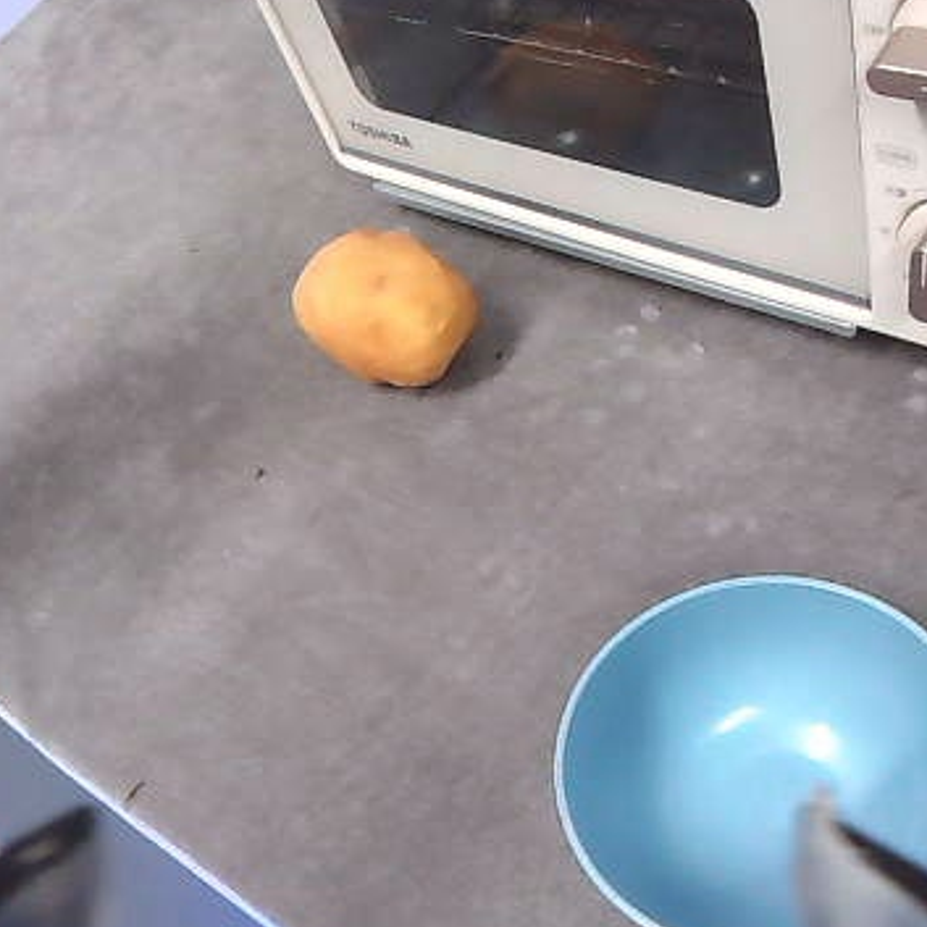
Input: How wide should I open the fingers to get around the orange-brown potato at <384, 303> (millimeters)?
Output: 81 millimeters
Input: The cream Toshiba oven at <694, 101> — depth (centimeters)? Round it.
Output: 41 centimeters
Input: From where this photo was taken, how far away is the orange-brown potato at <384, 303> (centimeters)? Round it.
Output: 50 centimeters
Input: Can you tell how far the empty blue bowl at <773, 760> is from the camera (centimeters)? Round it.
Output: 40 centimeters
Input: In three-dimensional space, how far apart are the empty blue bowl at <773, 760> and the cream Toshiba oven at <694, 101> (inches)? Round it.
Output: 9 inches
